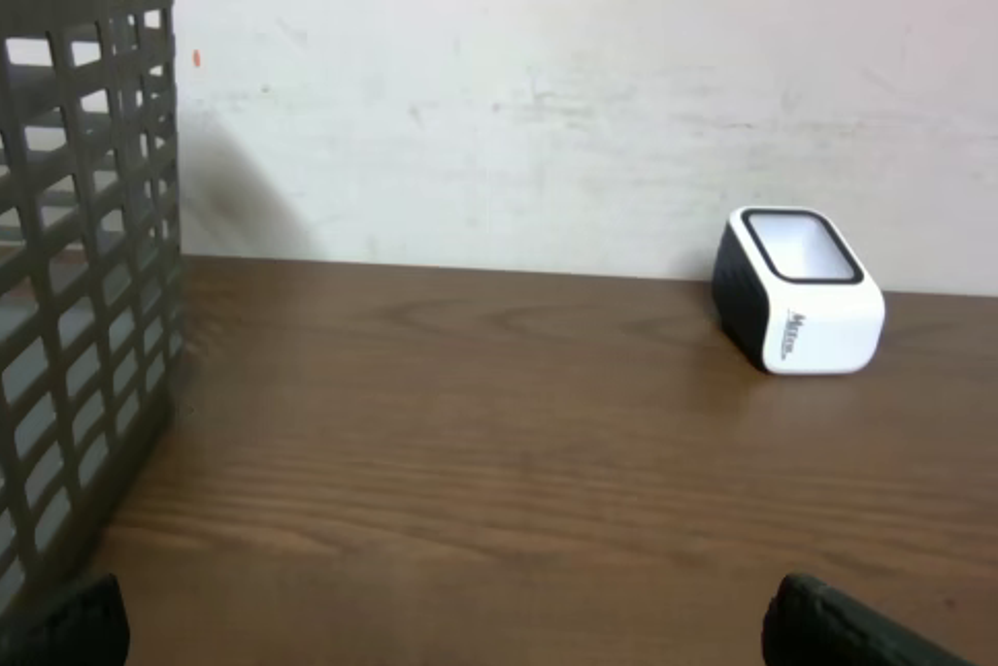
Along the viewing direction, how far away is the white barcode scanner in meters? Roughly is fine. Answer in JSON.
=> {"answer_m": 0.46}
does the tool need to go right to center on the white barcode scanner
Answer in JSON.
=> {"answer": true}
